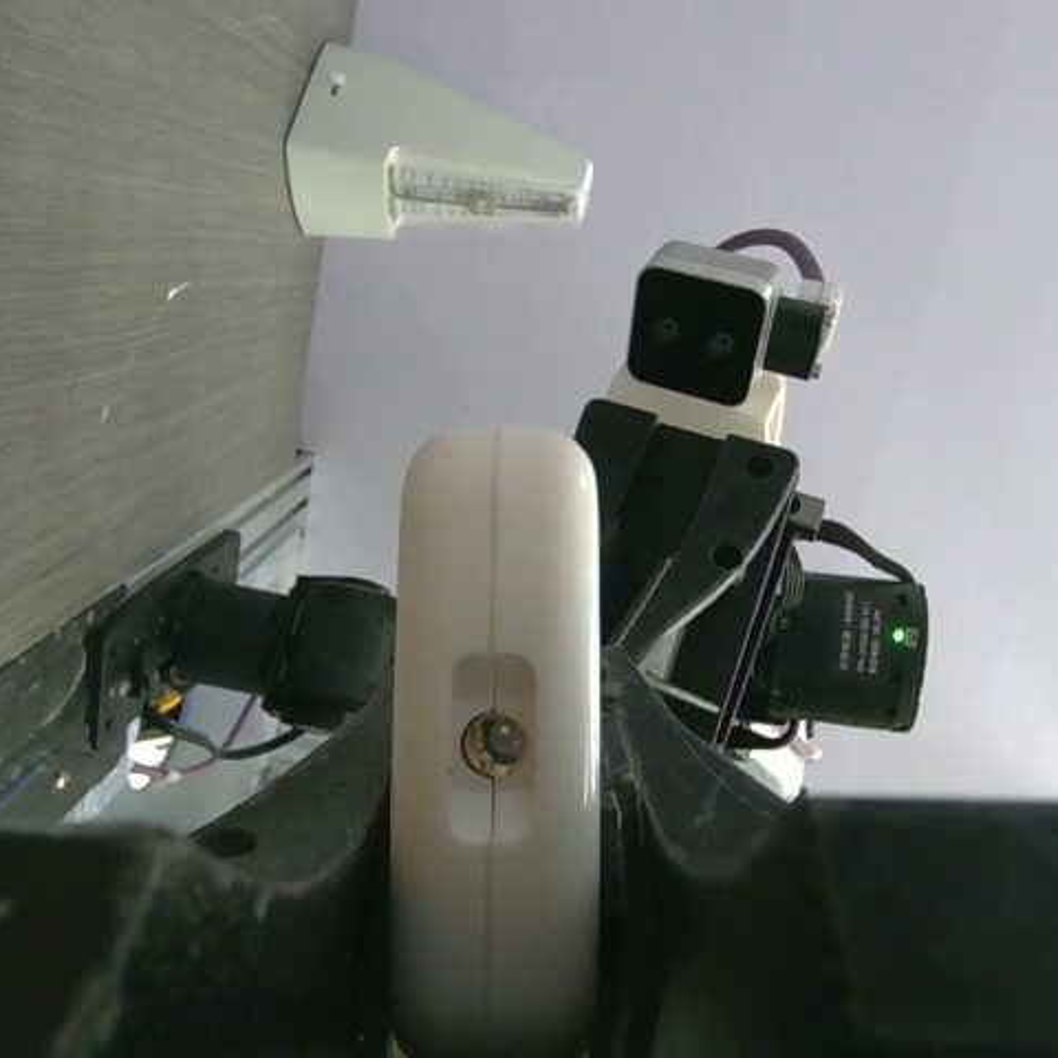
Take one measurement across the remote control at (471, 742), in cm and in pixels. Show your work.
Physical span: about 1.6 cm
Edges: (393, 742), (598, 742)
Apparent span = 598 - 393 = 205 px
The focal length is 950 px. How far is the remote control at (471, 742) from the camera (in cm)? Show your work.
Depth = focal length * physical span / apparent span = 950 * 1.6 / 205 = 7.4 cm
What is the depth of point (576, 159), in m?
0.654
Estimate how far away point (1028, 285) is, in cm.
79.1
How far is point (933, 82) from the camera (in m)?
0.748
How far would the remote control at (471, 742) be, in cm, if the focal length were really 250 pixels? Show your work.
Depth = focal length * physical span / apparent span = 250 * 1.6 / 205 = 2.0 cm
